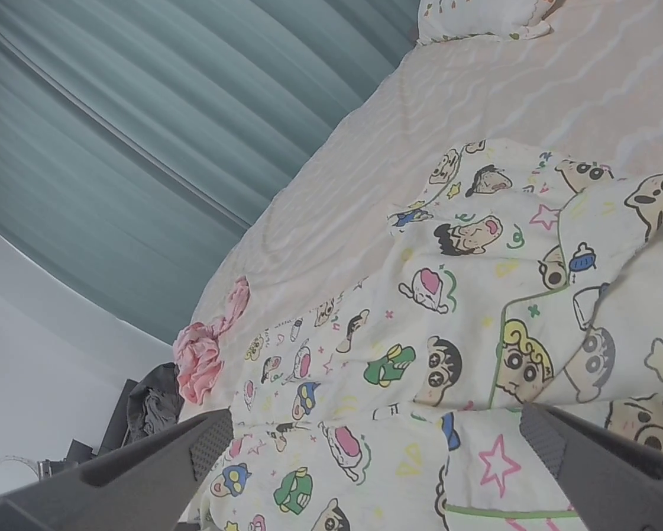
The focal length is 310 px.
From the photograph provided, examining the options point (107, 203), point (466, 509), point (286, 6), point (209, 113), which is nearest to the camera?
point (466, 509)

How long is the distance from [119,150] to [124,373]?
5.859 feet

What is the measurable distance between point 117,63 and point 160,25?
31.8cm

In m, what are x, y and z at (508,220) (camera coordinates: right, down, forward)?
(0.145, -0.037, 0.225)

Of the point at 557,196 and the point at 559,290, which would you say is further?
the point at 557,196

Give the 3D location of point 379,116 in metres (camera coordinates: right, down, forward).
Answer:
(0.120, -0.391, 0.749)

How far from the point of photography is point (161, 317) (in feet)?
7.839

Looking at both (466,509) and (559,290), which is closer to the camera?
(466,509)

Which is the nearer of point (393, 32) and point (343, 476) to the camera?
point (343, 476)

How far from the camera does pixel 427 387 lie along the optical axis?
19.2cm

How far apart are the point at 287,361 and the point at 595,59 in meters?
0.535

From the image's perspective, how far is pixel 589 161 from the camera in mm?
183

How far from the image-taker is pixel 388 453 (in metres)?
0.190

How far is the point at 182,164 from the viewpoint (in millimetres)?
1578

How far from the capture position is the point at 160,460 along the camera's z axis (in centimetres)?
5.9

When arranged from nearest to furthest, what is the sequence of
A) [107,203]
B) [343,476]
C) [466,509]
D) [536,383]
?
1. [466,509]
2. [536,383]
3. [343,476]
4. [107,203]

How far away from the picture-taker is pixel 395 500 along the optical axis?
167 mm

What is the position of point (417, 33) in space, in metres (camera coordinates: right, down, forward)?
(0.359, -1.040, 1.126)

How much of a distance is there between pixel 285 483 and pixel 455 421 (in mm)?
195

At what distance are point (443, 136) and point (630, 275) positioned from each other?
1.096ft

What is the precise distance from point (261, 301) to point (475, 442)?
57.0 centimetres

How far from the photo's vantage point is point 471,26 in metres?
0.501

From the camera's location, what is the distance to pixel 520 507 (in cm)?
9.5
